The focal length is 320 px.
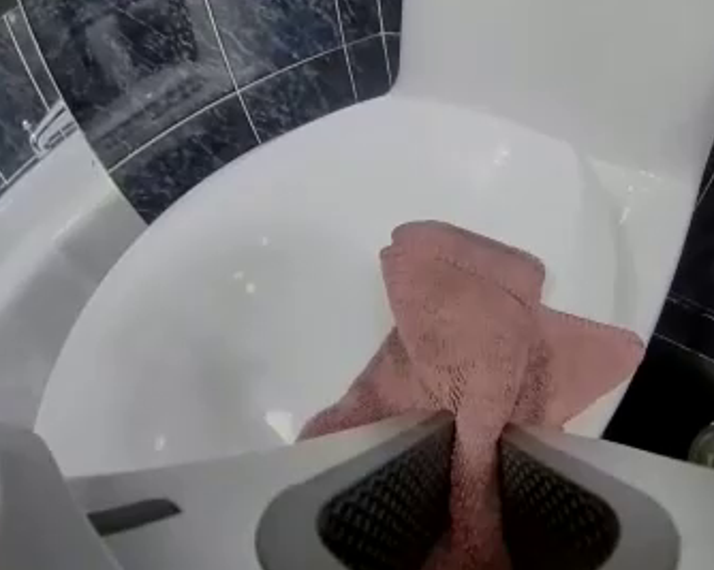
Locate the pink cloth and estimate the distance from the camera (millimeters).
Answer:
[475,342], 108 millimeters

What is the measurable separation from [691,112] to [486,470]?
33.5 centimetres

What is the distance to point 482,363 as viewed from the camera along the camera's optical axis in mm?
104

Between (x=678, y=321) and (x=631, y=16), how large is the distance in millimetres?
613

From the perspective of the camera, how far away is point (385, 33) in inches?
22.88

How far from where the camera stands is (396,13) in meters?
0.528

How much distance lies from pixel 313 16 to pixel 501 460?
673 millimetres

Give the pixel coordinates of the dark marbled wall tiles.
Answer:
[135, 1]

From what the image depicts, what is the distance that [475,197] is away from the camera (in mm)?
228

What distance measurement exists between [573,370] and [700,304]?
26.31 inches

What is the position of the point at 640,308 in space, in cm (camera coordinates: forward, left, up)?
(15.2, -17.6, -2.0)

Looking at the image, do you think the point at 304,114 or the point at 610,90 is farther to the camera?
the point at 304,114

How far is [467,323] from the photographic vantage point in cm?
11.3

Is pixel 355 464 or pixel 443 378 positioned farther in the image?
pixel 443 378

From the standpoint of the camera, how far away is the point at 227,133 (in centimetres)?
52.7

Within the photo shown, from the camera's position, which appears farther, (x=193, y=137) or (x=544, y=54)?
(x=193, y=137)

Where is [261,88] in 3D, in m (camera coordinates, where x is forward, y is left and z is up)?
(0.518, 0.181, 0.322)

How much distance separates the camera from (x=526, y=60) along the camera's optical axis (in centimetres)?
23.6

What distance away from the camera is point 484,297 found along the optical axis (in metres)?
0.115
